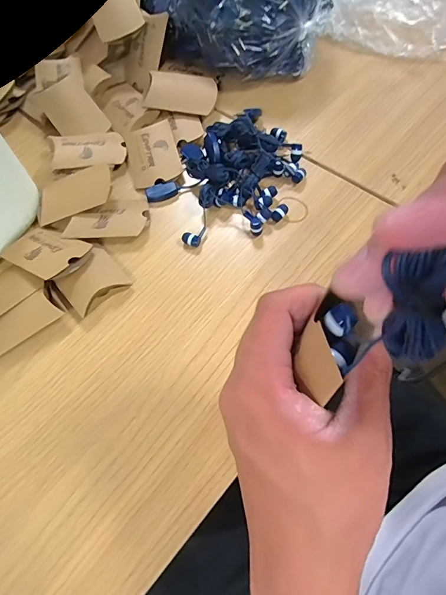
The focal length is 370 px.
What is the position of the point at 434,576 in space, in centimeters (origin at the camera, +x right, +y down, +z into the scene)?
(18.2, 24.0, 31.9)

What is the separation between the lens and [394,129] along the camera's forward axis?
0.435 m

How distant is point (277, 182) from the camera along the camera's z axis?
41.0cm

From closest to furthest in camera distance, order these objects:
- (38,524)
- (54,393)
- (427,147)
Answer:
(38,524)
(54,393)
(427,147)

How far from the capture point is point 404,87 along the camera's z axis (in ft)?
1.533

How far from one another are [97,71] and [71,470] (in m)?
0.473

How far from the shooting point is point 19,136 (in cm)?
50.2

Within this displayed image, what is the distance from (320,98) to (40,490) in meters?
0.508

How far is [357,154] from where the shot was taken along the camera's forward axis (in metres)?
0.415

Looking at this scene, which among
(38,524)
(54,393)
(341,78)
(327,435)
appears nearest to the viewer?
(327,435)

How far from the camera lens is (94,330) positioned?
35.1cm

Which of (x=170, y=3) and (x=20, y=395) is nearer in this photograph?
(x=20, y=395)

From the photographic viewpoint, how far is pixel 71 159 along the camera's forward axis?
1.400ft

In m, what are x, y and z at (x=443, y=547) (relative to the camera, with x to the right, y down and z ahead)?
(0.197, 0.223, 0.331)

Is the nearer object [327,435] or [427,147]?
[327,435]

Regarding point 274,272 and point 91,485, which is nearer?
point 91,485

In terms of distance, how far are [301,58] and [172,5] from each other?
169mm

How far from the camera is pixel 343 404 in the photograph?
0.159m

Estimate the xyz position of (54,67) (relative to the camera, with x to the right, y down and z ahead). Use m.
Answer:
(-0.217, -0.296, 0.477)

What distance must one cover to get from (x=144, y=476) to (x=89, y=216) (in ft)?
0.847

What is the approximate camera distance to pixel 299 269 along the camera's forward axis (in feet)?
1.179

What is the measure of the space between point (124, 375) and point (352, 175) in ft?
1.031

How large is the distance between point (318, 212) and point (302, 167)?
60mm
